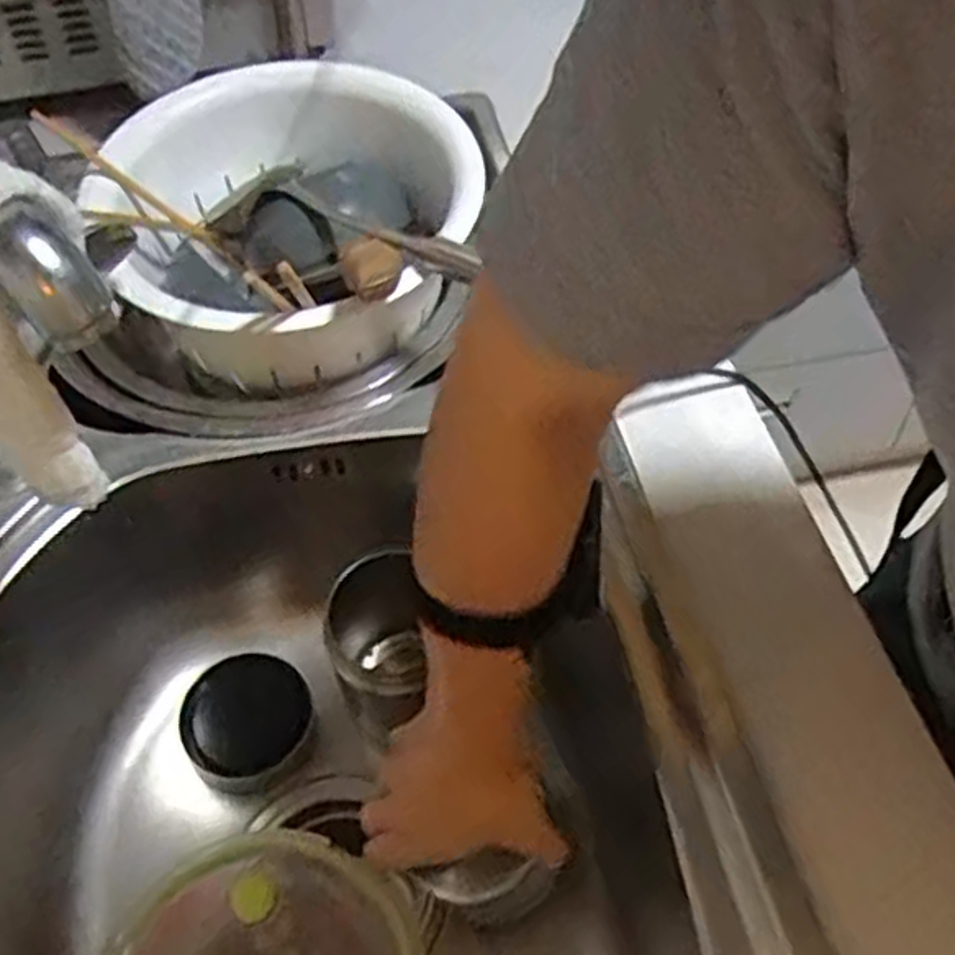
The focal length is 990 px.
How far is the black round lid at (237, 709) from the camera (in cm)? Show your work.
Endpoints: (178, 717), (312, 717)
Physical span ≈ 9.2 cm
Span in the image = 312 - 178 = 134 px
Distance from the camera = focal length · physical span / span in the image = 990 · 9.2 / 134 = 68.0 cm
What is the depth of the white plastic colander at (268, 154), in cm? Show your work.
Endpoints: (77, 195), (479, 149)
Physical span ≈ 27.1 cm
Span in the image = √((479 - 77)² + (195 - 149)²) = 405 px
Distance from the camera = focal length · physical span / span in the image = 990 · 27.1 / 405 = 66.2 cm
